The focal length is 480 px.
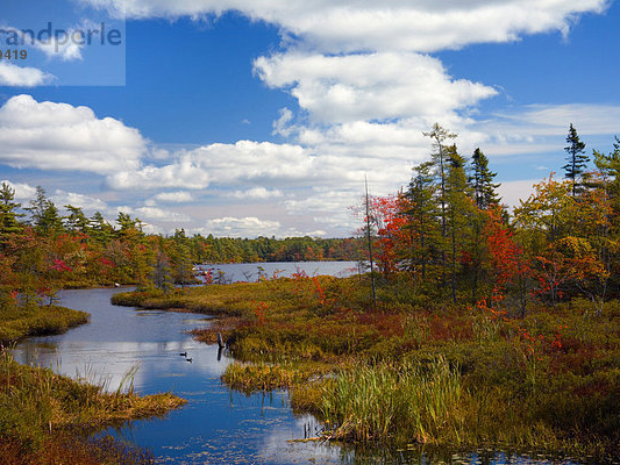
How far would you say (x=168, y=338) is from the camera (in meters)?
28.3

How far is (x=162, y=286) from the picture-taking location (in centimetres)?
4965

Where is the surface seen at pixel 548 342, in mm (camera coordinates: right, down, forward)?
(8413, 3883, 17106)

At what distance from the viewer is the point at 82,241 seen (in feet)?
259

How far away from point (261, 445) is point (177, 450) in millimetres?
2056

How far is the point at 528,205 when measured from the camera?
2534 cm

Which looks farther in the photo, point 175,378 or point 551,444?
point 175,378

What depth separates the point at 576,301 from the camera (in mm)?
23445

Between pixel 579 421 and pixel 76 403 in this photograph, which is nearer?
pixel 579 421

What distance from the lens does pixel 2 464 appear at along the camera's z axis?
8.25 meters

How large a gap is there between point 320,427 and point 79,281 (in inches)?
2387

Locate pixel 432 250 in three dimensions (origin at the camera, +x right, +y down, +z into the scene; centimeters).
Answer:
(823, 122, 3251)

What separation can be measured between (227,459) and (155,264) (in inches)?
1884

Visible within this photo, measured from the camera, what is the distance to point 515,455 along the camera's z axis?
11.0m

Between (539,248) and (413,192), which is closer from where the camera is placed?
(539,248)

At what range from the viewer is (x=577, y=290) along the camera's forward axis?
2644 centimetres

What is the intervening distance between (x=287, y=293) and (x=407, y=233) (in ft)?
42.5

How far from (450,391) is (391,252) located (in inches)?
834

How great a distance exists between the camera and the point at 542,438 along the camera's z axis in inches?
441

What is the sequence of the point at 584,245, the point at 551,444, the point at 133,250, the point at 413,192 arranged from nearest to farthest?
the point at 551,444, the point at 584,245, the point at 413,192, the point at 133,250

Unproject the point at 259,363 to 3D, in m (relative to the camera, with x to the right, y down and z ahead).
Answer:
(-2.16, 5.63, 20.56)

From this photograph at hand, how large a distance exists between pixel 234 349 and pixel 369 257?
12.4 m

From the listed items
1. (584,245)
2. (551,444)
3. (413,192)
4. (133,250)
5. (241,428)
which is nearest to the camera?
(551,444)
